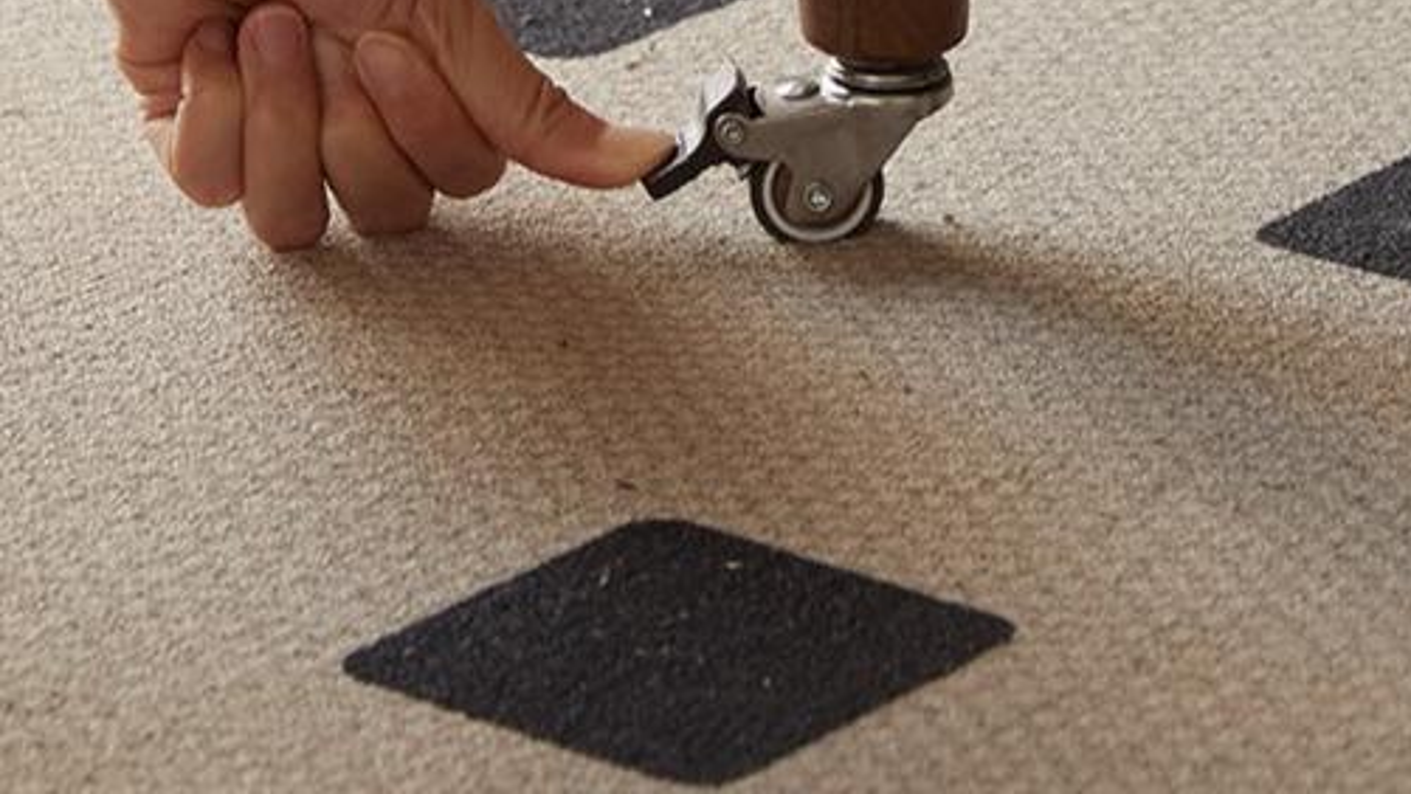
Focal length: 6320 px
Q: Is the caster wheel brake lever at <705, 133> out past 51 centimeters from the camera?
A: Yes.
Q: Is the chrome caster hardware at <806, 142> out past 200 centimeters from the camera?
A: No.
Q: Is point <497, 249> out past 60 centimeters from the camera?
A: Yes.
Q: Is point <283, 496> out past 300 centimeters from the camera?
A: No.
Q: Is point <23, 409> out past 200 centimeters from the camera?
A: No.
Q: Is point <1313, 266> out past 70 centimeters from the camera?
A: Yes.
